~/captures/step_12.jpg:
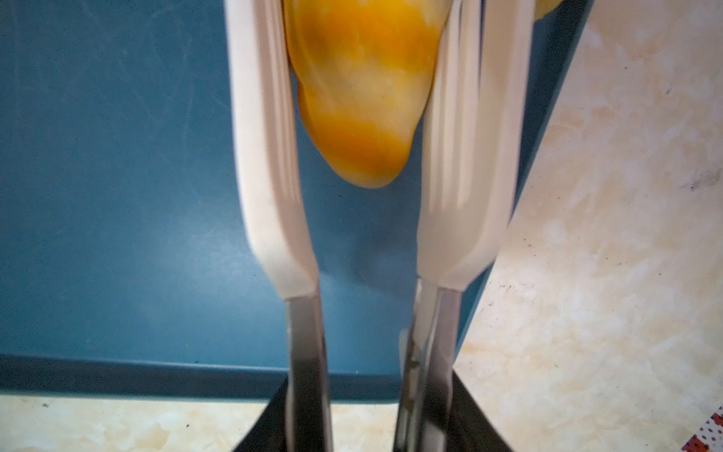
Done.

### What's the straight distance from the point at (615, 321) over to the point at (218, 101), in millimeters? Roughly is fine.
distance from the point at (615, 321) to the point at (218, 101) is roughly 269 millimetres

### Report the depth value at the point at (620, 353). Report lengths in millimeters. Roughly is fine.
The point at (620, 353) appears at a camera distance of 190 millimetres.

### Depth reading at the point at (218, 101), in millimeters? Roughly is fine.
Relative to the camera, the point at (218, 101) sits at a depth of 97 millimetres.

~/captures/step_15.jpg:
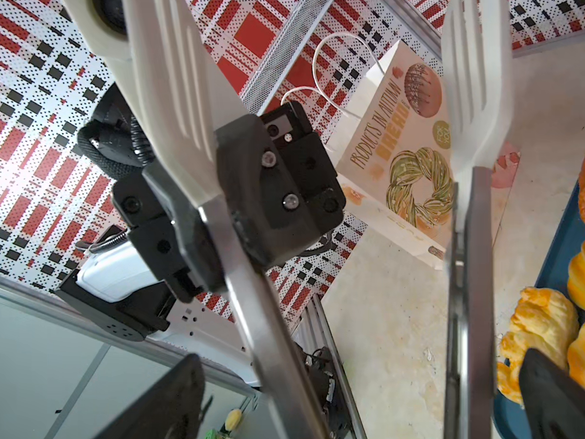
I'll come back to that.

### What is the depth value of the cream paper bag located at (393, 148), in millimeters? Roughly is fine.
The distance from the camera to the cream paper bag located at (393, 148) is 387 millimetres.

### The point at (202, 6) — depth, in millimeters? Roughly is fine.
The range from the camera to the point at (202, 6) is 734 millimetres.

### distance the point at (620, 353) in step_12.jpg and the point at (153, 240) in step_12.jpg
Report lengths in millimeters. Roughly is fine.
The segment joining the point at (620, 353) in step_12.jpg and the point at (153, 240) in step_12.jpg has a length of 306 millimetres.

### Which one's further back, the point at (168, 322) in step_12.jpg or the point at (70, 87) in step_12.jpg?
As for the point at (168, 322) in step_12.jpg and the point at (70, 87) in step_12.jpg, the farther away is the point at (168, 322) in step_12.jpg.

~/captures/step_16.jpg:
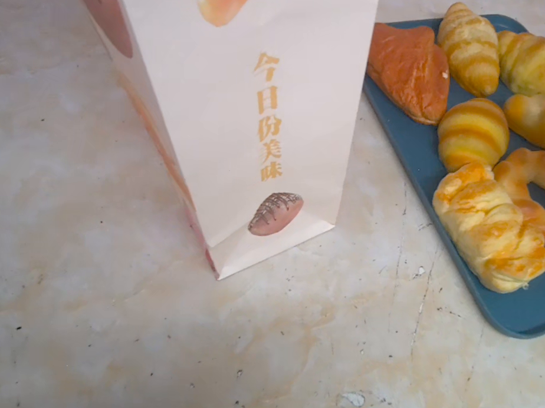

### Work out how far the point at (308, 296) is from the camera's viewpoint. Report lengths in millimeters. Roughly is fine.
The camera sees the point at (308, 296) at a depth of 315 millimetres.

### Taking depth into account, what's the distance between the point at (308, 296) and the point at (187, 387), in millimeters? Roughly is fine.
The point at (187, 387) lies at a distance from the point at (308, 296) of about 104 millimetres.

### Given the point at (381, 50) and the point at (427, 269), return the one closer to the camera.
When the point at (381, 50) and the point at (427, 269) are compared by distance to the camera, the closer is the point at (427, 269).

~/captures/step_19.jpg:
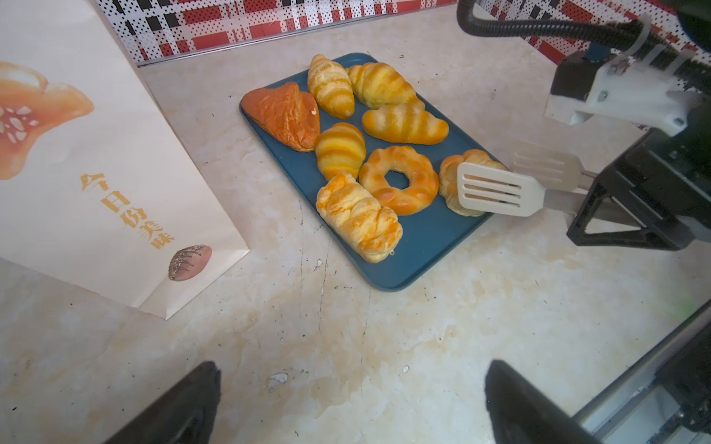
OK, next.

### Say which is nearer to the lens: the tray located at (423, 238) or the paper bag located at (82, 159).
Checking the tray located at (423, 238) against the paper bag located at (82, 159), the one with less depth is the paper bag.

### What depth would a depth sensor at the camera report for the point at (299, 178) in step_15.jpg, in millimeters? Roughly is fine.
From where the picture was taken, the point at (299, 178) in step_15.jpg is about 172 millimetres away.

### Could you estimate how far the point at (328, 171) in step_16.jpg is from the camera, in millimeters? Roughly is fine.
The point at (328, 171) in step_16.jpg is at a depth of 285 millimetres.

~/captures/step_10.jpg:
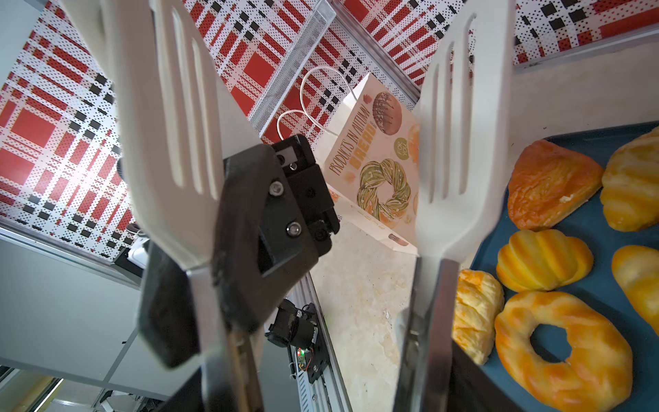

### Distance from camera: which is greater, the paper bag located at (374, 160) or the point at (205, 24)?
From the camera's viewpoint, the farther of the paper bag located at (374, 160) and the point at (205, 24) is the point at (205, 24).

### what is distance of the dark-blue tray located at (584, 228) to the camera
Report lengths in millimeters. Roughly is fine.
The estimated depth of the dark-blue tray located at (584, 228) from the camera is 275 millimetres.

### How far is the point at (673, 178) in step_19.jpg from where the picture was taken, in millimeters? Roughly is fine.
From the lens, the point at (673, 178) in step_19.jpg is about 174 millimetres away.

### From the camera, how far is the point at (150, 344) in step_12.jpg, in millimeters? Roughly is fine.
The distance from the camera to the point at (150, 344) in step_12.jpg is 125 millimetres.

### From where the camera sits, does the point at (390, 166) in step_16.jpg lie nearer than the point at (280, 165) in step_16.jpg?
no

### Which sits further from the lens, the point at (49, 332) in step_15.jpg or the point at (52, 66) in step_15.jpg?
Of the point at (52, 66) in step_15.jpg and the point at (49, 332) in step_15.jpg, the more distant from the viewpoint is the point at (49, 332) in step_15.jpg.

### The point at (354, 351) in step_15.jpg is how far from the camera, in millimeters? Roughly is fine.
The distance from the camera to the point at (354, 351) in step_15.jpg is 639 millimetres.

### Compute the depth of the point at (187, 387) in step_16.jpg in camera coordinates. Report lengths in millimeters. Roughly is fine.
The point at (187, 387) in step_16.jpg appears at a camera distance of 281 millimetres.

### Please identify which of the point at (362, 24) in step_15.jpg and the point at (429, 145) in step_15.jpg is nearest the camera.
Between the point at (362, 24) in step_15.jpg and the point at (429, 145) in step_15.jpg, the one that comes first in depth is the point at (429, 145) in step_15.jpg.

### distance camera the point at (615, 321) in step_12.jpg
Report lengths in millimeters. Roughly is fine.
The image puts the point at (615, 321) in step_12.jpg at a depth of 178 millimetres.

